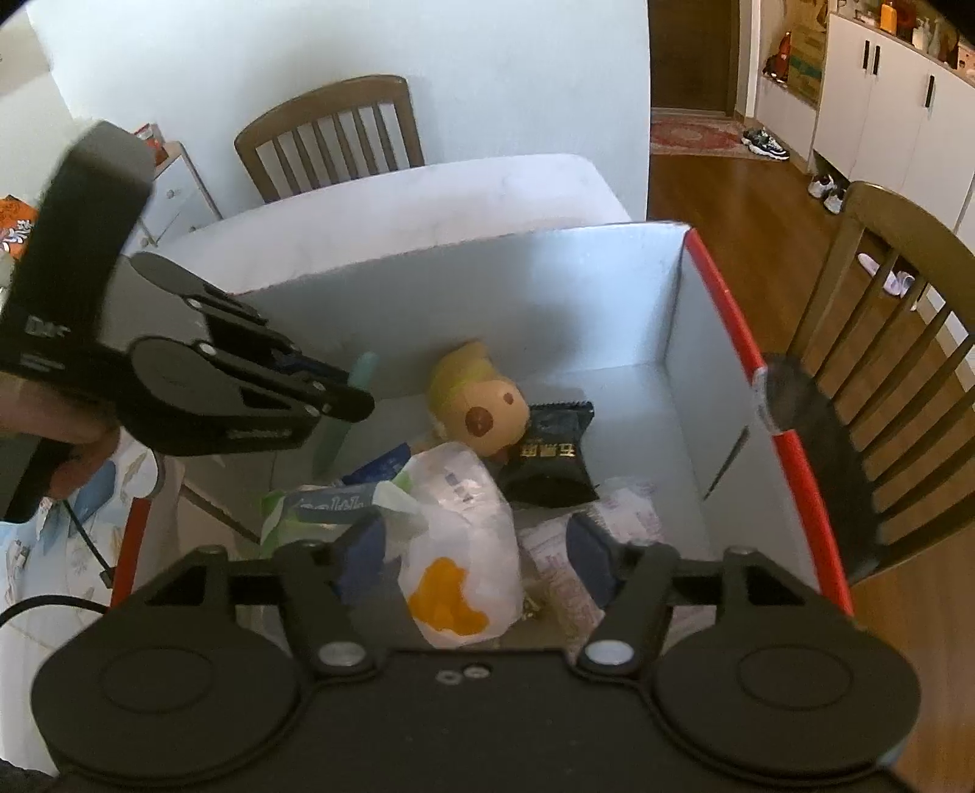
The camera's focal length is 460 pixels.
For my lab report, what is the width of the plush toy at 479,409? No need to be exact. Write numbers in words.
=> Four centimetres.
The white plastic bag at 458,574 — depth? No need to be exact. Write numbers in words.
=> Fourteen centimetres.
What's the depth to the plush toy at 479,409? No need to be exact. Write numbers in words.
=> Twenty-two centimetres.
